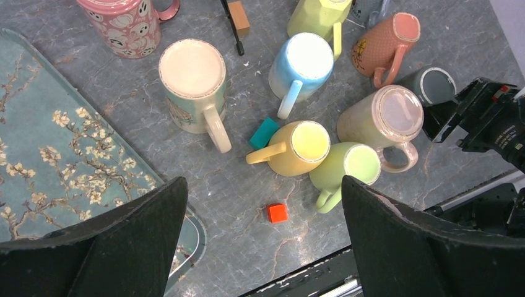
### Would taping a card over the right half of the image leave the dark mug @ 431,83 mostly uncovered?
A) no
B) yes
A) no

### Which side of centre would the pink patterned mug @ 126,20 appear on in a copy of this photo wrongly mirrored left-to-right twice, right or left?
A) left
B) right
A) left

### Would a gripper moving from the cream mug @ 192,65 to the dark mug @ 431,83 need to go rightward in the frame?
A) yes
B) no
A) yes

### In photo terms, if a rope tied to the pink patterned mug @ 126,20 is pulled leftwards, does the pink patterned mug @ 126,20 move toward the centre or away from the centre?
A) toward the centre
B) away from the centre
B) away from the centre

